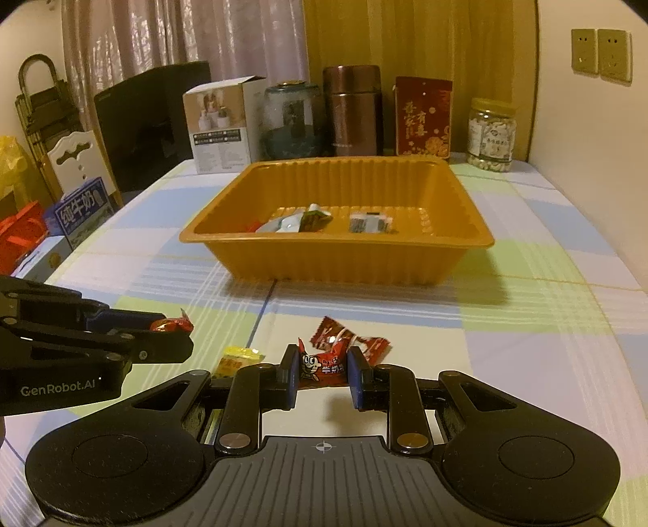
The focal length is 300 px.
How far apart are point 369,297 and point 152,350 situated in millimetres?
185

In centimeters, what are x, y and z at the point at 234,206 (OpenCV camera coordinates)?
(-10.3, -8.5, 33.4)

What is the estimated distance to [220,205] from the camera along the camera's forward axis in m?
0.308

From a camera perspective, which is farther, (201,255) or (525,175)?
(525,175)

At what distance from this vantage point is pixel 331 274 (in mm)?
273

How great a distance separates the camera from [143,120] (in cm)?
68.3

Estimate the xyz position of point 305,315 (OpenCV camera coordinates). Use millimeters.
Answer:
(-15, 30, 256)

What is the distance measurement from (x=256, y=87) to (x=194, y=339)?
1.643 ft

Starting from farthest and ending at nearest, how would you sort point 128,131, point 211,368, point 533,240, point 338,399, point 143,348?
point 128,131, point 533,240, point 211,368, point 338,399, point 143,348

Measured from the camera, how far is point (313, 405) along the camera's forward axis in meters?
0.189

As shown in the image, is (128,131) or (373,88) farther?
(128,131)

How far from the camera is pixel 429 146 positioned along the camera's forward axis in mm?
507

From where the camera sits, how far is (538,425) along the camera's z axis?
0.050 m

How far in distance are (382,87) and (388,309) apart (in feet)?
1.619

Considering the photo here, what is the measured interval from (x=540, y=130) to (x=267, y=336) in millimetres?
679

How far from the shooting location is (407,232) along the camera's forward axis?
343 millimetres

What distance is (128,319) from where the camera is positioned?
0.528 ft

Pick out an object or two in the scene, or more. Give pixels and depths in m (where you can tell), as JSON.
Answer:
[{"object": "red-brown wrapped snack", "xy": [365, 345]}, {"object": "yellow candy", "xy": [237, 359], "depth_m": 0.215}]
